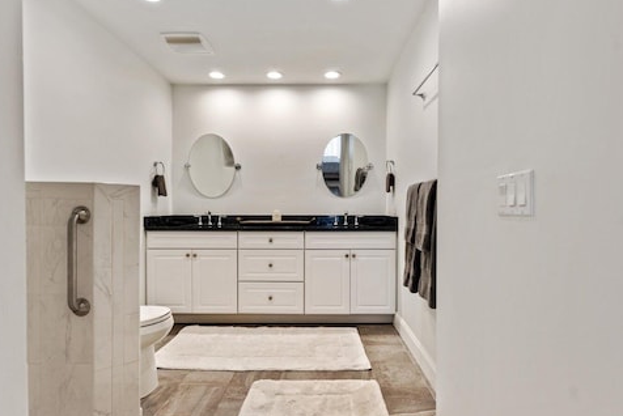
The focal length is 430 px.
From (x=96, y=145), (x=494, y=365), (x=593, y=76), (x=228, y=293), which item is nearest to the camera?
(x=593, y=76)

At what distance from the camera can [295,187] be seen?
4.33 metres

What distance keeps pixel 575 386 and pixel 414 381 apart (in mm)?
1796

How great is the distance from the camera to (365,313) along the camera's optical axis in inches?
144

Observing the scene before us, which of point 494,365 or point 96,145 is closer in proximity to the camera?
point 494,365

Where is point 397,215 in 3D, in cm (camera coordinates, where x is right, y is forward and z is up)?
(75, 372, -6)

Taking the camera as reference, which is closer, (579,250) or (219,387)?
(579,250)

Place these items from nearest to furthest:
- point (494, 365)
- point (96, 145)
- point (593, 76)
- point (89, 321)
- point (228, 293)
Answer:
point (593, 76), point (494, 365), point (89, 321), point (96, 145), point (228, 293)

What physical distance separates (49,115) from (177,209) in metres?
2.06

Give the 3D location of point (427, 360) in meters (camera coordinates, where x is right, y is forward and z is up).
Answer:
(0.69, 2.52, -0.90)

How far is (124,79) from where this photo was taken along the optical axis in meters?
3.27

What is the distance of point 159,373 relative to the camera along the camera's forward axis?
2.64 m

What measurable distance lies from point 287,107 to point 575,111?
366 centimetres

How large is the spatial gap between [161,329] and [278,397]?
709mm

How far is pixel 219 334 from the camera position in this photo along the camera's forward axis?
342cm

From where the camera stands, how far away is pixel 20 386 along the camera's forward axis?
0.86 metres

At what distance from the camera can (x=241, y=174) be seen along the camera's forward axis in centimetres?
434

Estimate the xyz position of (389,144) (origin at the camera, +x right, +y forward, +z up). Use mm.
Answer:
(743, 4064, 604)

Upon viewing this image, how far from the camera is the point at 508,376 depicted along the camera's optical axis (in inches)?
43.4

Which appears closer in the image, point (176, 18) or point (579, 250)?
point (579, 250)

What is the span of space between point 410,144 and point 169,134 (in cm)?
246

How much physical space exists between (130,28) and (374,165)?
7.97 ft

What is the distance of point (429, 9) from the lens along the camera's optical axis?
98.3 inches
